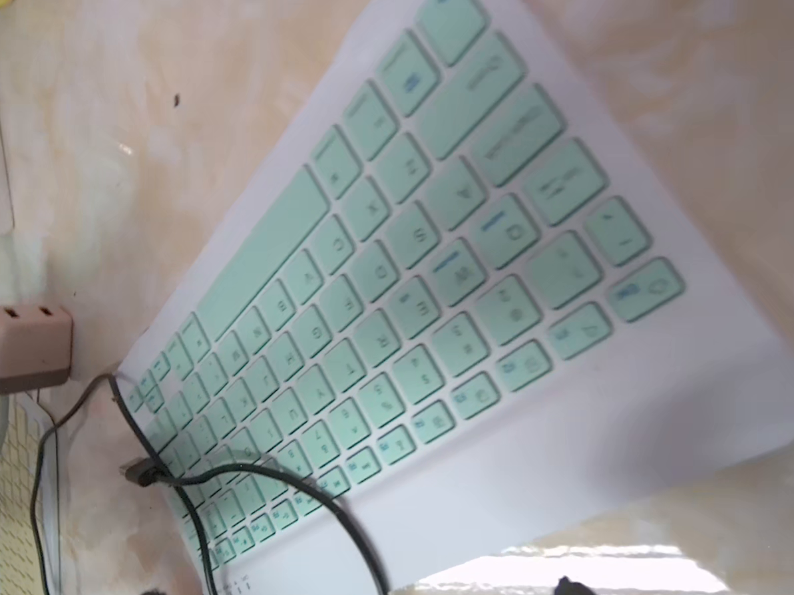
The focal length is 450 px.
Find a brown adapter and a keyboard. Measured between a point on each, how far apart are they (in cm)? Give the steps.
Brown adapter: at (27, 347), depth ≈ 26.5 cm
Keyboard: at (599, 417), depth ≈ 12.2 cm
Offset in the image plane ≈ 26.3 cm
Depth offset = 26.5 - 12.2 = 14.3 cm
Total distance = √(offset in the image plane² + depth offset²) = √(26.3² + 14.3²) = 29.9 cm
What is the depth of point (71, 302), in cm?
28.3
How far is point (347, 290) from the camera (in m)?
0.161
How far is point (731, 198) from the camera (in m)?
0.101
